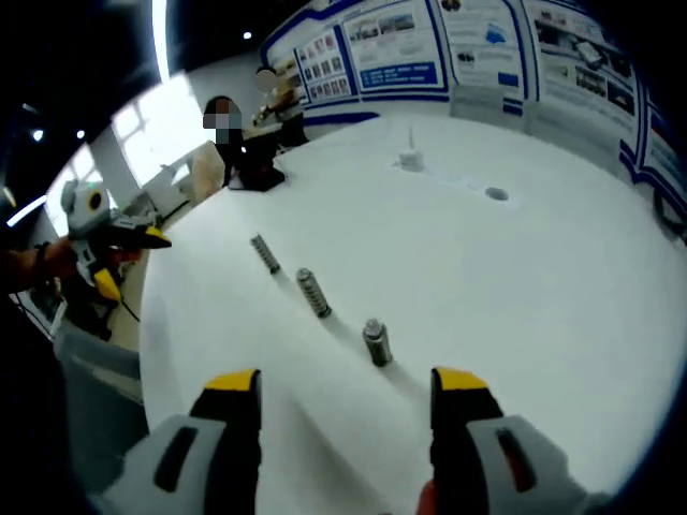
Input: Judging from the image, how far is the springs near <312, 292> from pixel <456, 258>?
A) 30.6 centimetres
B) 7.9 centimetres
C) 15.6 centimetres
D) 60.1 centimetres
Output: C
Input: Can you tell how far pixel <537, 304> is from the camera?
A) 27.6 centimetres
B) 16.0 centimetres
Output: B
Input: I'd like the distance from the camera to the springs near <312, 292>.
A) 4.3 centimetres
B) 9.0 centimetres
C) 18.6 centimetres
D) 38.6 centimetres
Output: C
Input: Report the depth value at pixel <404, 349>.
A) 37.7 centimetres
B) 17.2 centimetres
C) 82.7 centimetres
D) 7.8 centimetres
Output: B
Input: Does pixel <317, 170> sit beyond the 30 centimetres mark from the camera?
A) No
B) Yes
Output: B
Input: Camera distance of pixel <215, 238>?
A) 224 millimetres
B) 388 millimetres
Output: B
